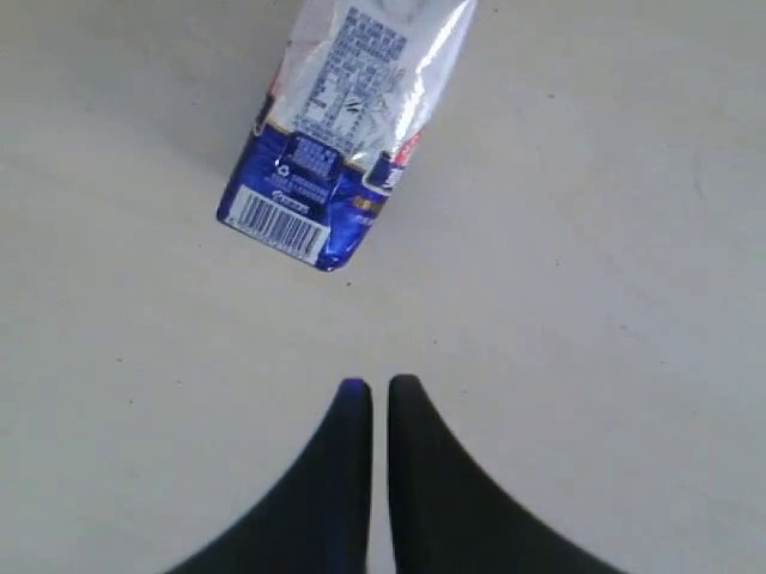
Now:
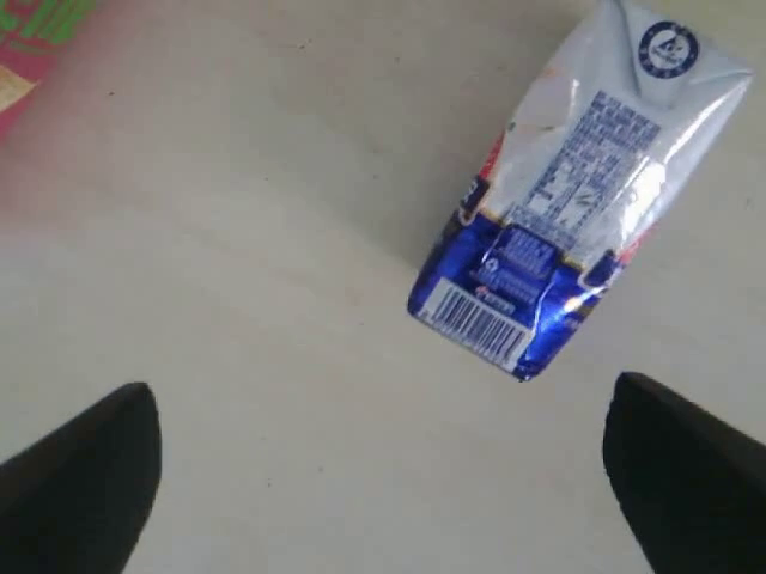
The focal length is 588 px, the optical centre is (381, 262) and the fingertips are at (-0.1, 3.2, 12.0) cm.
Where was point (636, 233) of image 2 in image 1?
[405, 137]
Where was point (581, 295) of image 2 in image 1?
[366, 194]
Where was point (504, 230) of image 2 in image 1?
[290, 138]
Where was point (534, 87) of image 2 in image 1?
[306, 5]
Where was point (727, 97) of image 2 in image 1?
[461, 11]
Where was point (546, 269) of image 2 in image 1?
[333, 172]
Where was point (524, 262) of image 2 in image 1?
[312, 166]
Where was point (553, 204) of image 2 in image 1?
[328, 112]
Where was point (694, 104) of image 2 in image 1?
[433, 18]
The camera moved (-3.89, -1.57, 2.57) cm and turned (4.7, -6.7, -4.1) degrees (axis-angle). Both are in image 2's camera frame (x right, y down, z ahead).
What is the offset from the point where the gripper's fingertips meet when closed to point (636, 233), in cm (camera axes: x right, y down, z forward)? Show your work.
In image 1: (405, 137)
Lens distortion: small
With the camera's turn undone = (405, 137) rotated by (-4.7, 6.7, 4.1) degrees = (481, 190)
Disparity in x = 481 - 636 = -155 px
Pixels from centre = 481 - 381 = 100 px
Depth = (focal length * move right - pixels from centre * move ahead) / disparity = (588 * (-3.89) - 100 * 2.57) / (-155) = (-2287.32 - 257) / (-155) = -2544.32 / (-155) = 16.4 cm
Right of the camera = (x - centre x) * depth / focal length = (636 - 381) * 16.4 / 588 = 7.1 cm
Down from the camera = (y - centre y) * depth / focal length = (233 - 262) * 16.4 / 588 = -0.8 cm
Offset = (right, down, depth) - fingertips = (7.1, -0.8, 16.4) - (-0.1, 3.2, 12.0) = (7.2, -4.0, 4.4) cm
Is that point where the fingertips would close? no
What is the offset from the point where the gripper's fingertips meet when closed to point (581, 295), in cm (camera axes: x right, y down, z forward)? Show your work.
In image 1: (366, 194)
Lens distortion: small
With the camera's turn undone = (366, 194) rotated by (-4.7, 6.7, 4.1) degrees = (438, 244)
Disparity in x = 438 - 581 = -143 px
Pixels from centre = 438 - 381 = 57 px
Depth = (focal length * move right - pixels from centre * move ahead) / disparity = (588 * (-3.89) - 57 * 2.57) / (-143) = (-2287.32 - 146.49) / (-143) = -2433.81 / (-143) = 17.0 cm
Right of the camera = (x - centre x) * depth / focal length = (581 - 381) * 17.0 / 588 = 5.8 cm
Down from the camera = (y - centre y) * depth / focal length = (295 - 262) * 17.0 / 588 = 1.0 cm
Offset = (right, down, depth) - fingertips = (5.8, 1.0, 17.0) - (-0.1, 3.2, 12.0) = (5.9, -2.2, 5.0) cm
Is that point where the fingertips would close? no
